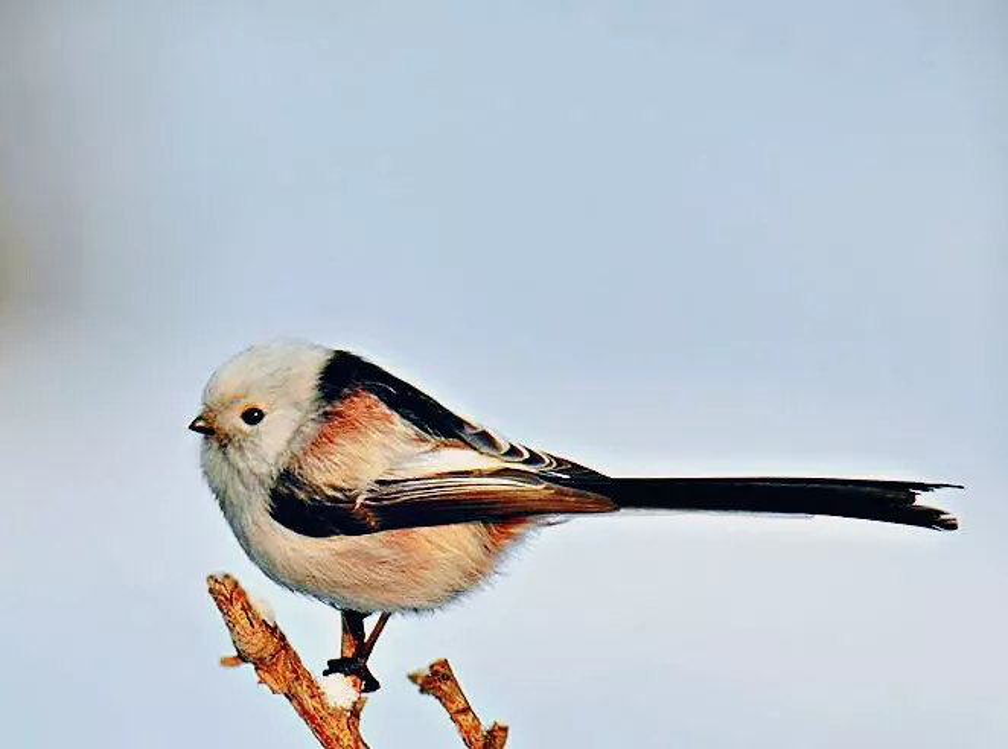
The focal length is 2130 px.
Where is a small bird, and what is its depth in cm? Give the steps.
Position in the image: (427, 487)
Edges: (207, 469), (956, 524)
Apparent span = √((956 - 207)² + (524 - 469)²) = 751 px
Real span ≈ 14.0 cm
Distance = focal length × real span / apparent span = 2130 × 14.0 / 751 = 39.7 cm
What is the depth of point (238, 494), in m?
0.395
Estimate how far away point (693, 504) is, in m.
0.395
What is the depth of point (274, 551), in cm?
39.3
